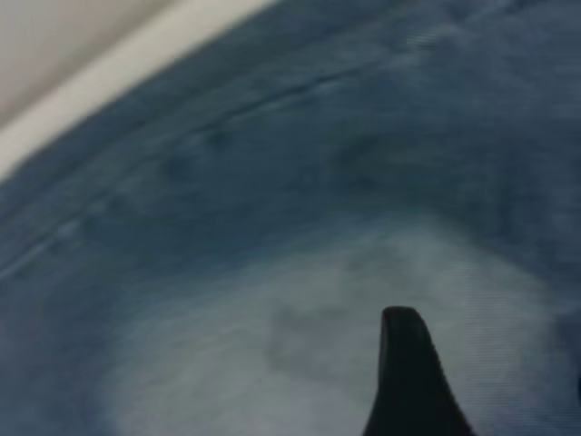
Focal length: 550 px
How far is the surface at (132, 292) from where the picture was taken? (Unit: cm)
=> 25.0cm
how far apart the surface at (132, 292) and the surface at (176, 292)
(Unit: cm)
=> 2.0cm
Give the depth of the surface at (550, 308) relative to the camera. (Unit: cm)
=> 22.0cm
